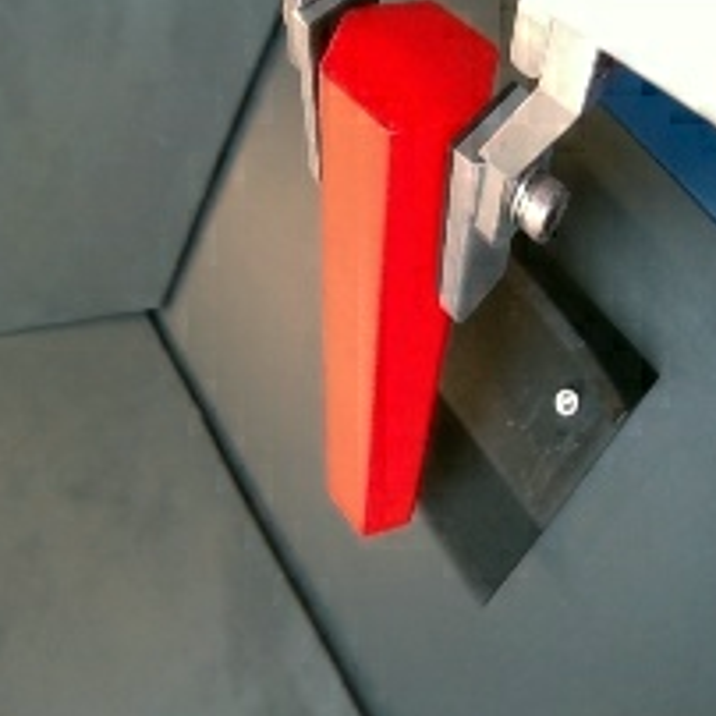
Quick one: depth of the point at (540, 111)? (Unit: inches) approximately 3.8 inches
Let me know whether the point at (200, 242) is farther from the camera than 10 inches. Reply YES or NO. YES
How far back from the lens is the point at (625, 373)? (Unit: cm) approximately 20.6 centimetres
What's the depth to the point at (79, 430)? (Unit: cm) approximately 41.1 centimetres
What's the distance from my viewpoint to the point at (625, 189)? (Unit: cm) approximately 23.8 centimetres
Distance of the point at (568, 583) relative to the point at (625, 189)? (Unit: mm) approximately 141 millimetres
